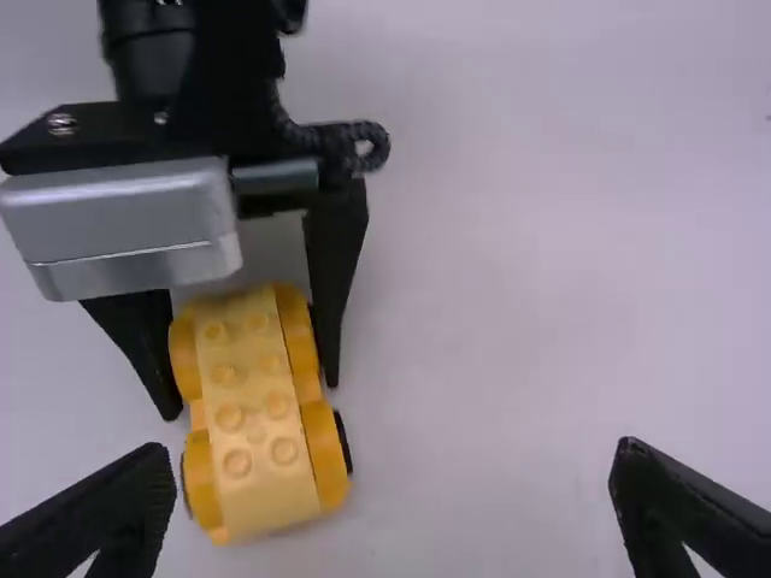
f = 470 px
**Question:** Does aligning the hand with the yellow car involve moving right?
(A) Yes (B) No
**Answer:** (B)

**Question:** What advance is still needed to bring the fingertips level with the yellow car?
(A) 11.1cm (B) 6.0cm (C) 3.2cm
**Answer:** (B)

